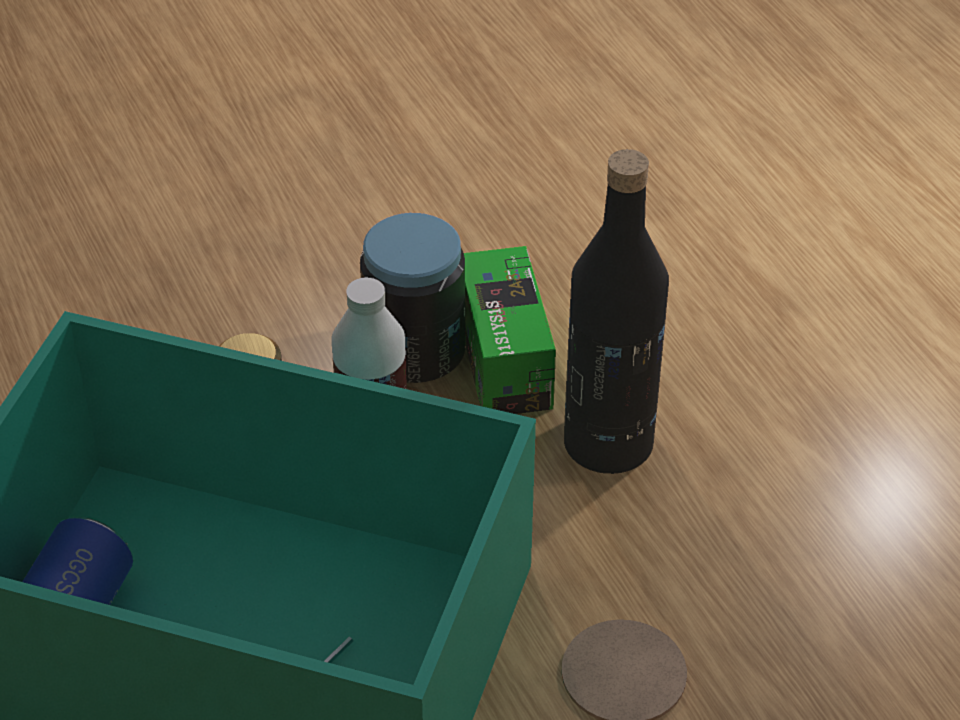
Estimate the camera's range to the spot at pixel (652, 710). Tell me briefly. Estimated at 4.7 feet.
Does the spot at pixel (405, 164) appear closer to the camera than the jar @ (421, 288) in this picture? no
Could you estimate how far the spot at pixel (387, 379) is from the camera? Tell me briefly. About 5.1 feet.
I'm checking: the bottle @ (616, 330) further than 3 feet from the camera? yes
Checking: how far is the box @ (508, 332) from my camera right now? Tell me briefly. About 5.4 feet from the camera.
